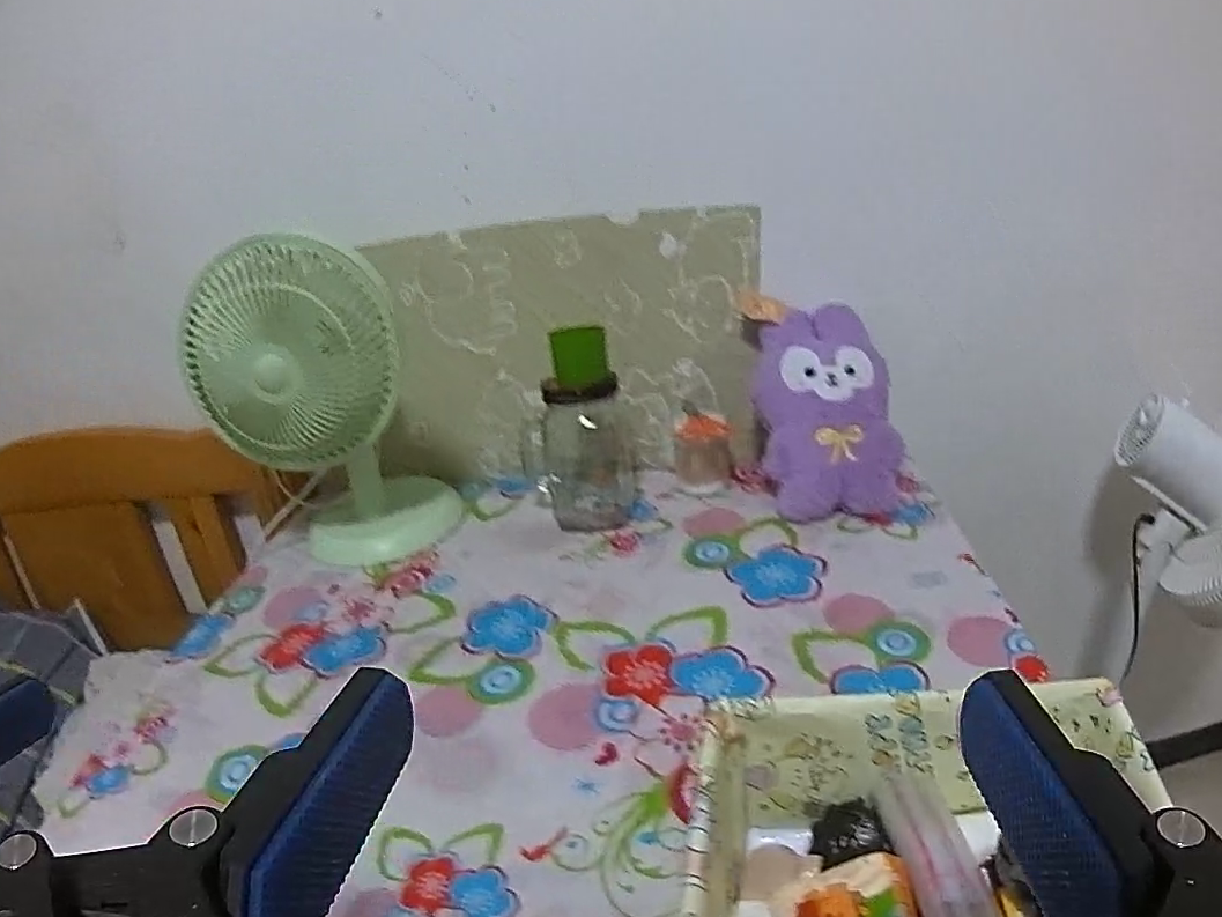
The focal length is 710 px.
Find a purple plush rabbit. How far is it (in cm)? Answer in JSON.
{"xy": [821, 383], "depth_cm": 66.3}
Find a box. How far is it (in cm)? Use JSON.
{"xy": [770, 759], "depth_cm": 31.4}
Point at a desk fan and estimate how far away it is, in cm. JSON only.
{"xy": [288, 325], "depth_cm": 50.1}
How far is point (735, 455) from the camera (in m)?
0.80
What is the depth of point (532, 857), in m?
0.34
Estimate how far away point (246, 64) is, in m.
0.59
